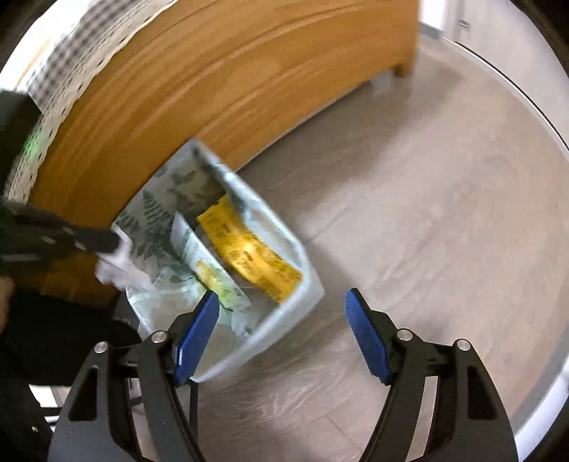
**Please give distance of the point at 161,295 from the point at 206,58. [mm]**
332 mm

**Please give distance of the point at 395,276 from the point at 178,344. [mm]**
353 mm

**Please give distance of the point at 262,377 from the point at 141,301. [mm]**
257 mm

**What's the camera's distance to the point at 161,295? [mm]**
284 mm

**what depth is the point at 262,377 at
[mm]**
349 mm

**What's the distance from my viewpoint to the point at 395,276? [mm]**
336 mm

**Is the point at 141,301 in front of the point at 206,58, as seen from the camera?**
No

**what is distance of the point at 178,344 to the camera
[mm]**
72 mm

